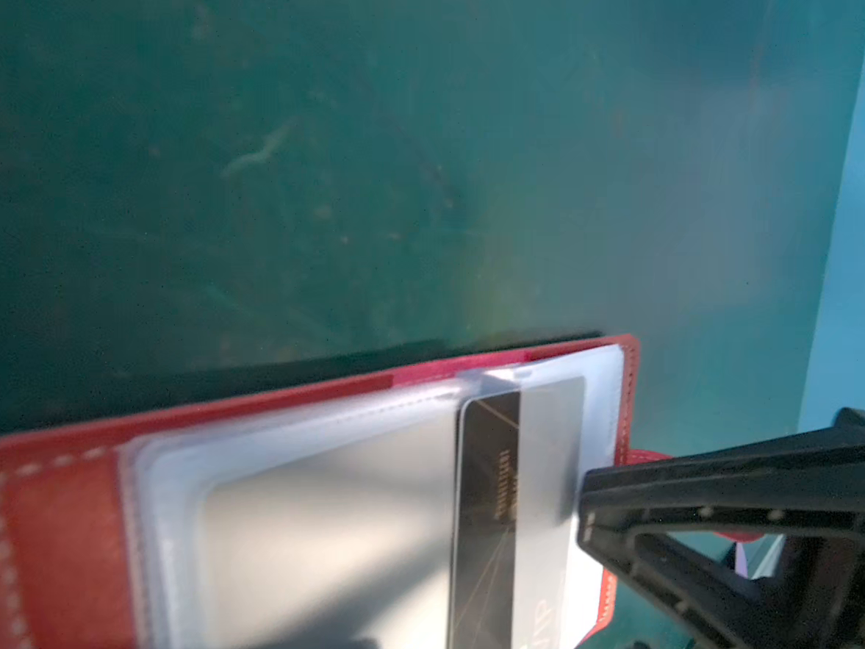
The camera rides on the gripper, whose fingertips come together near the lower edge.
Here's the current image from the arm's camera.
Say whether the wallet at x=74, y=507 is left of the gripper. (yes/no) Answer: Yes
